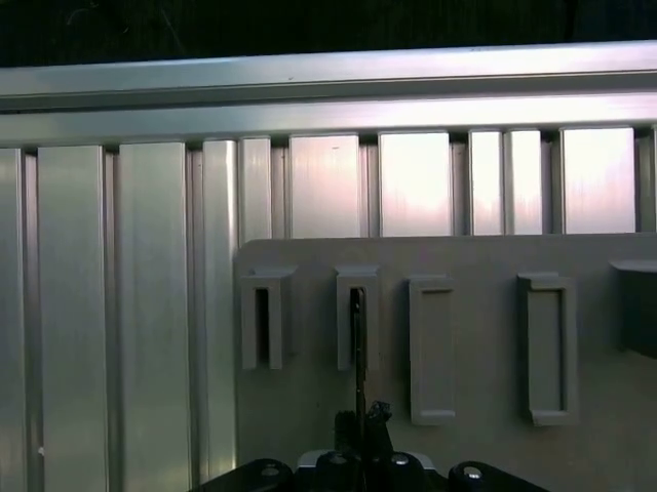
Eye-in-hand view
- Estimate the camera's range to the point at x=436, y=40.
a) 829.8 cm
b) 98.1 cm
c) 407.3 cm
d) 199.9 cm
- b
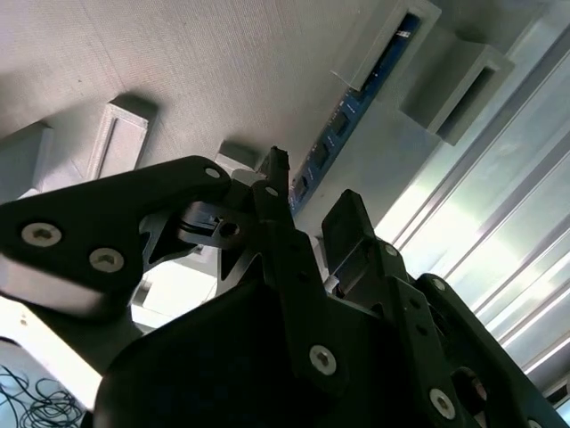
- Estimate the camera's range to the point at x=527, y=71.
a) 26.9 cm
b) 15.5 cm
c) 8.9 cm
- b
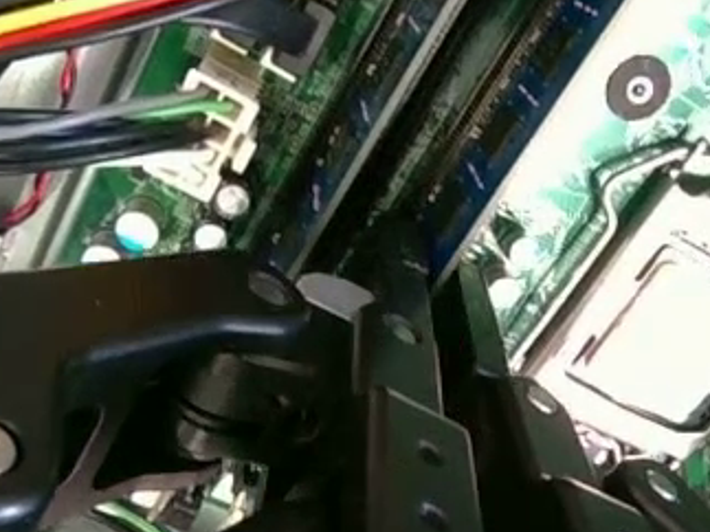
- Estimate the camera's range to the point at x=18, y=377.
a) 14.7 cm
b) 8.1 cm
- b
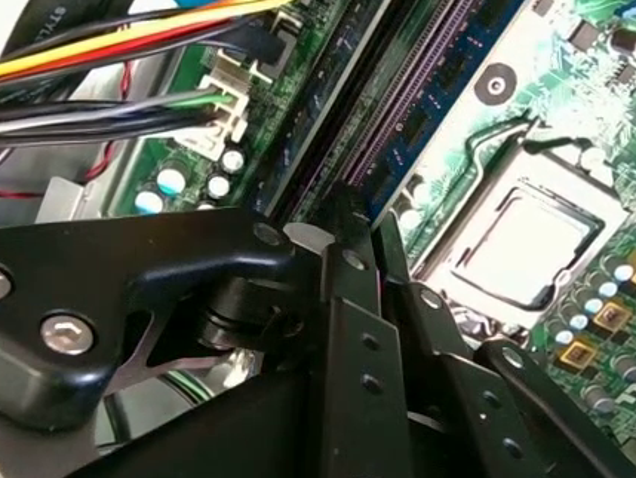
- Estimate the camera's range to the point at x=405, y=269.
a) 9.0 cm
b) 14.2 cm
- b
